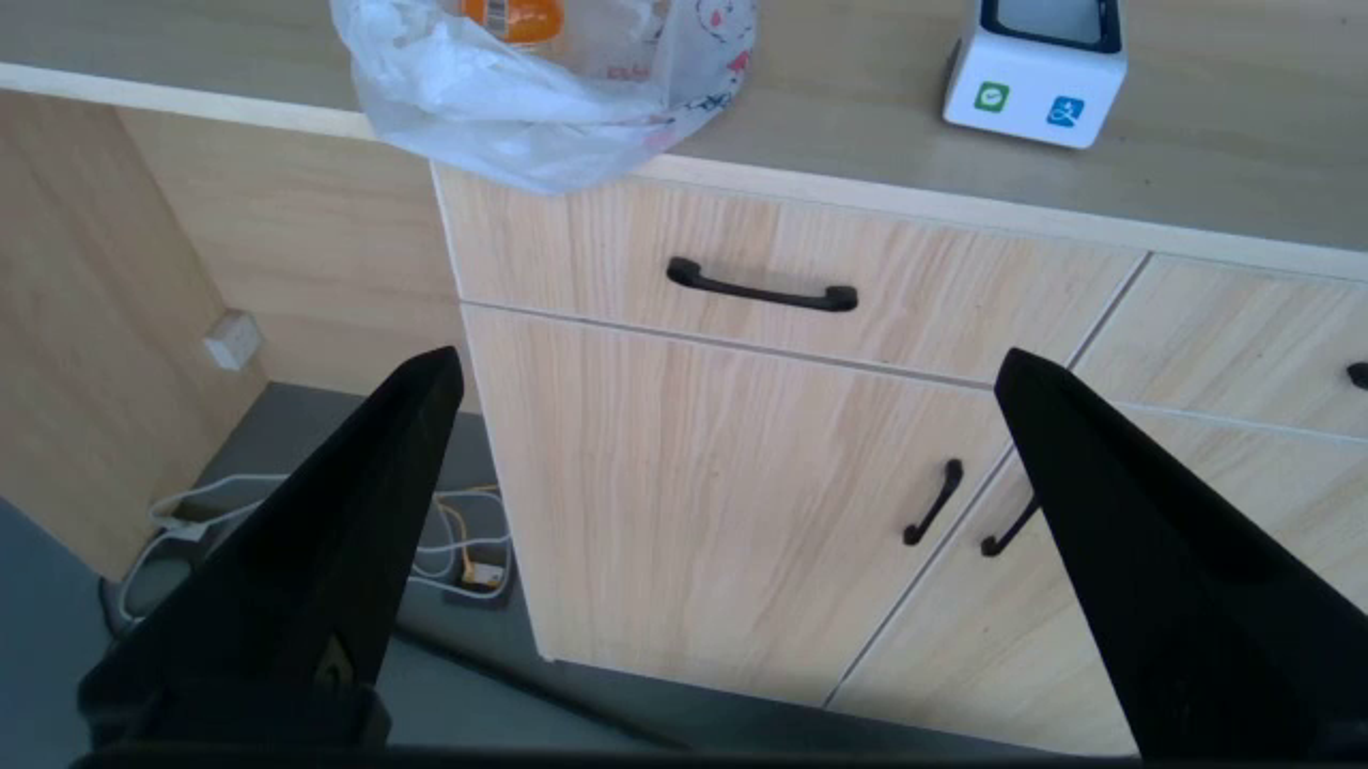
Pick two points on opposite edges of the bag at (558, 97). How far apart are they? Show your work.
Physical size ≈ 20.5 cm
Edge pixels: (360, 97), (734, 97)
Size in pixels = 734 - 360 = 374 px
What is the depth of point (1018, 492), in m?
0.589
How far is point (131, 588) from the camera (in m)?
1.168
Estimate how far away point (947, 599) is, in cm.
74.5
